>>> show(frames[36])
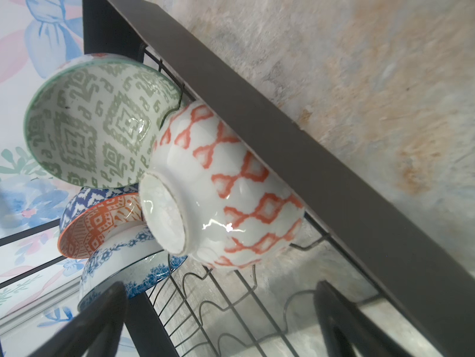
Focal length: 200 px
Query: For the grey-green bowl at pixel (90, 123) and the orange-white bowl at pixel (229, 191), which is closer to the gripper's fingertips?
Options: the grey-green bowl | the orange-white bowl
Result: the orange-white bowl
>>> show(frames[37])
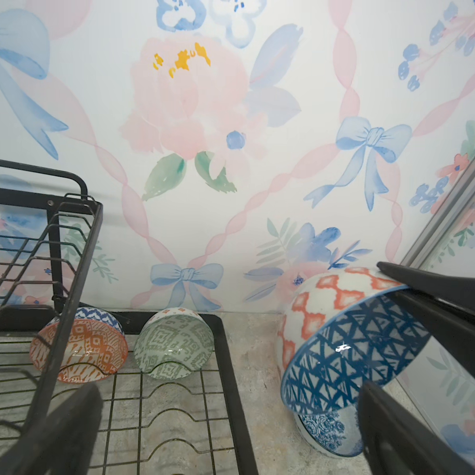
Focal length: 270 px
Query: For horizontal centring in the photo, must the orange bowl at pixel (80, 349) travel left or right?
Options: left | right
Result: right
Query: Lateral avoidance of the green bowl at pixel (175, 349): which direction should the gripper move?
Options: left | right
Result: right
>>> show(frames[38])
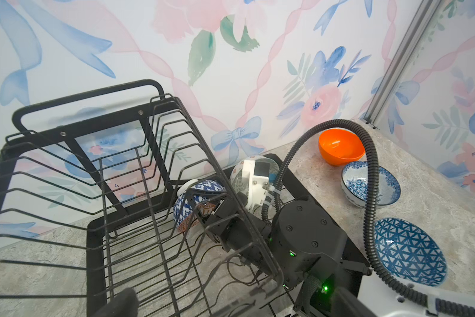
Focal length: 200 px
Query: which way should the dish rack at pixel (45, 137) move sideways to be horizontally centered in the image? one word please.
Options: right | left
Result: right
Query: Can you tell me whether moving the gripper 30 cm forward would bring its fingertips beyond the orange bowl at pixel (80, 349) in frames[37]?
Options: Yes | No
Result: Yes
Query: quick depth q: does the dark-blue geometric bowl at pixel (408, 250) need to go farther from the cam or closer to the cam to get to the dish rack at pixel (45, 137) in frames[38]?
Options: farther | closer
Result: closer
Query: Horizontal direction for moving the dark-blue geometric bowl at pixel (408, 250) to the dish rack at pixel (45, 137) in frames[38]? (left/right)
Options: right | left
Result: left
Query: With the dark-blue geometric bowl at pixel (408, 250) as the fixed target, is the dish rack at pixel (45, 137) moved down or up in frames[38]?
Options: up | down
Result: down
